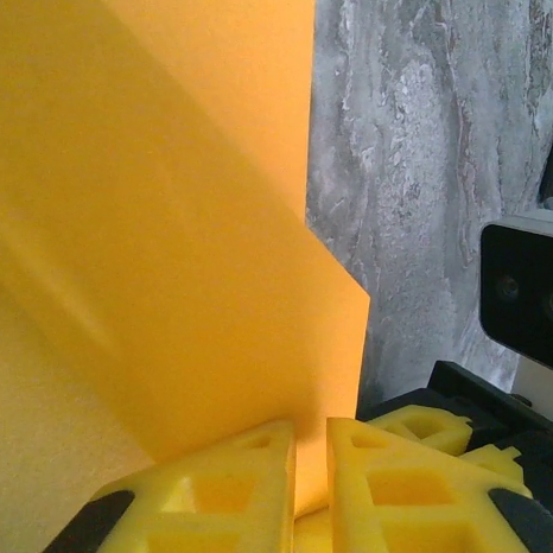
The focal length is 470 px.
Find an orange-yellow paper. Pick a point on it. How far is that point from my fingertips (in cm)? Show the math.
Where the fingertips would meet: pixel (309, 444), depth ≈ 9.3 cm
Orange-yellow paper: pixel (142, 239), depth ≈ 6.4 cm
Forward = object depth − fingertip depth = 6.4 − 9.3 = -2.9 cm
Right of the fingertips ≈ -2.3 cm
Down from the fingertips ≈ -3.9 cm
Distance = √(forward² + right² + down²) = √((-2.9)² + (-2.3)² + (-3.9)²) = 5.4 cm
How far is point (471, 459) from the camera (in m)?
0.121
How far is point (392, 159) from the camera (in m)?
0.136
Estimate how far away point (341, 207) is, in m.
0.120
